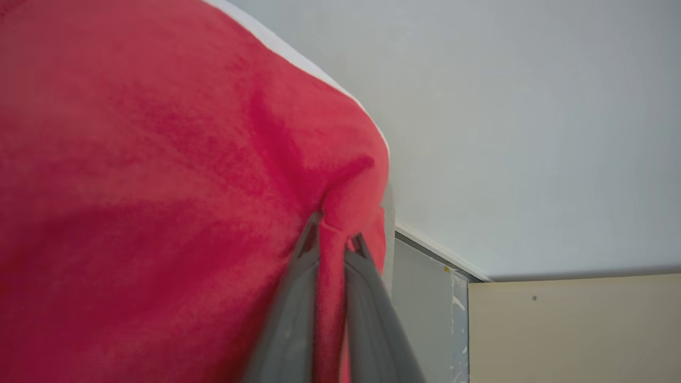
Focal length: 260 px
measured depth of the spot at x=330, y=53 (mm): 320
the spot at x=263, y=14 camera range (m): 0.293
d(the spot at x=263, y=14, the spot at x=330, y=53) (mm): 85
